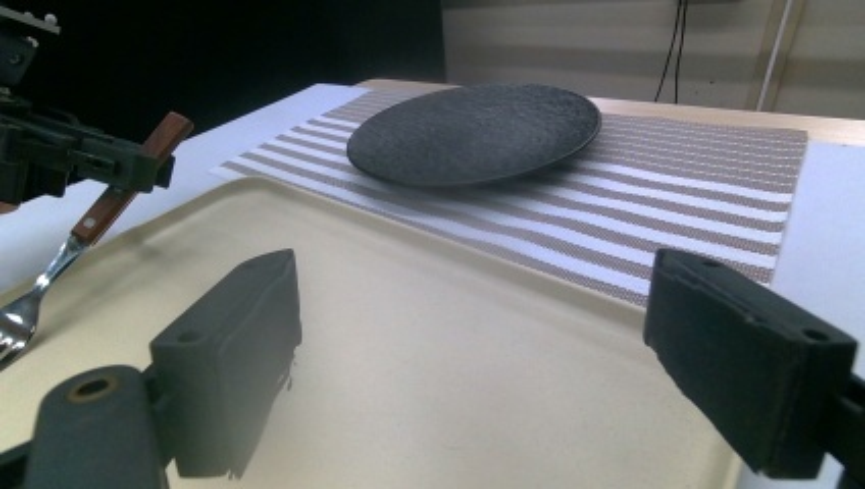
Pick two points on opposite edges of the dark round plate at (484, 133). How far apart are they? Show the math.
Actual size ≈ 19.9 cm
Edge pixels: (347, 149), (598, 121)
Apparent size = √((598 − 347)² + (149 − 121)²) = 253 px
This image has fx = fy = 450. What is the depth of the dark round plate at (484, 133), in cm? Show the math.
Depth = focal length × actual size / apparent size = 450 × 19.9 / 253 = 35.4 cm
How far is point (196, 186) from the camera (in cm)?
40.8
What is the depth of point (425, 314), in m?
0.224
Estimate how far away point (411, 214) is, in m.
0.309
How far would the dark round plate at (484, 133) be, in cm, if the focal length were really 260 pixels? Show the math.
Depth = focal length × actual size / apparent size = 260 × 19.9 / 253 = 20.5 cm
